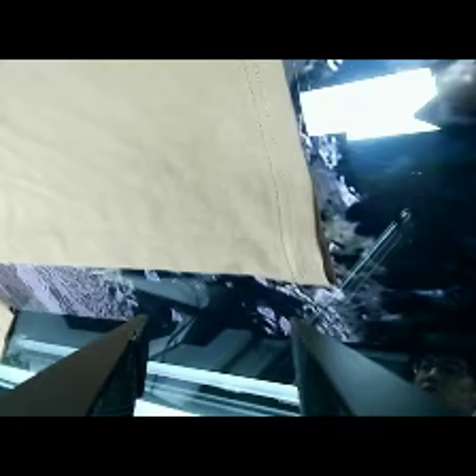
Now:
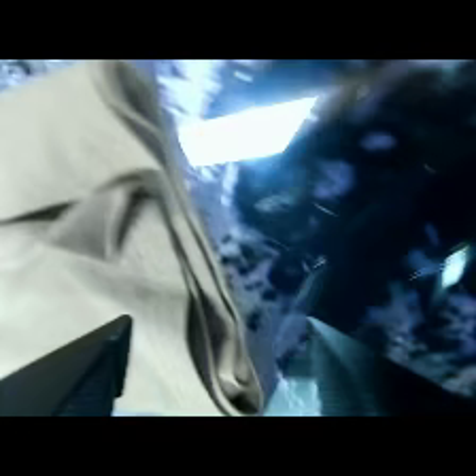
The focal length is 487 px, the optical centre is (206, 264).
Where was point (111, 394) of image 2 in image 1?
on the gripper
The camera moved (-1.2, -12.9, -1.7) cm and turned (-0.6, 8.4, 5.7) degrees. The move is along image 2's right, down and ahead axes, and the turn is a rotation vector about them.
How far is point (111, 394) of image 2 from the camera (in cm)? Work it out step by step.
Match in image 1: it moves with the camera, so can't triangulate
Depth ≈ 16.8 cm
